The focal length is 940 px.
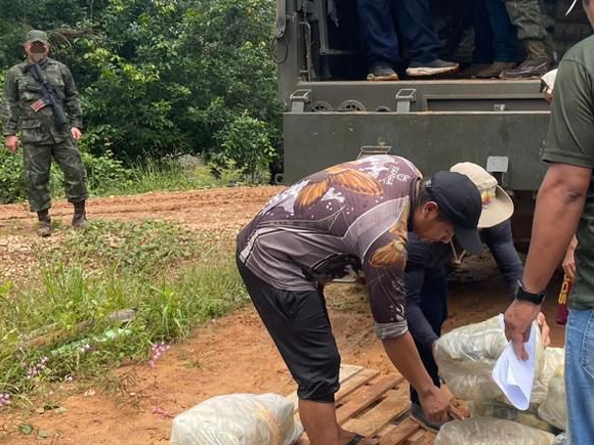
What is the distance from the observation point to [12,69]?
24.5 feet

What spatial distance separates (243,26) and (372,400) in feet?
35.5

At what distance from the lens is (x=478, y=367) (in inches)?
122

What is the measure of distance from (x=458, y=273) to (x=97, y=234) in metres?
2.77

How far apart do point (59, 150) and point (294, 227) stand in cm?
519

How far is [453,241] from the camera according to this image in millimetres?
2874

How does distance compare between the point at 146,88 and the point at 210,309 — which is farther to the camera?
the point at 146,88

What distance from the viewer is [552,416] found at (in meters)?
3.06

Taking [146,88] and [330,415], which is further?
[146,88]

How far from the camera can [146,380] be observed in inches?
183

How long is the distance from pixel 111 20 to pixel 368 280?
11727 mm

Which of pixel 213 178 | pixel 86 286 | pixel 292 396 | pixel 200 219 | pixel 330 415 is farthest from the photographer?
pixel 213 178

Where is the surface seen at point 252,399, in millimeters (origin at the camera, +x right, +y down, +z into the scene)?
(-153, 625, 3378)

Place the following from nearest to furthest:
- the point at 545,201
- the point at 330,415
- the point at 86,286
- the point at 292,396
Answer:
the point at 545,201, the point at 330,415, the point at 292,396, the point at 86,286

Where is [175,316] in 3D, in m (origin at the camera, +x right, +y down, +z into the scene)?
(-0.65, 0.51, 5.23)

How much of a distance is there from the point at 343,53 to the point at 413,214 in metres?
2.63

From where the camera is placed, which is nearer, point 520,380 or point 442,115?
point 520,380

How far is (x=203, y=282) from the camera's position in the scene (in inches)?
225

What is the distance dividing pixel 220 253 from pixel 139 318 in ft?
4.89

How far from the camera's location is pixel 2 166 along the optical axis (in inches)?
460

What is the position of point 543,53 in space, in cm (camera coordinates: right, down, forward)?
(125, -86, 464)

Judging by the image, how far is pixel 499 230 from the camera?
3.47 metres

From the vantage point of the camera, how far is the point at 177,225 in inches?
307
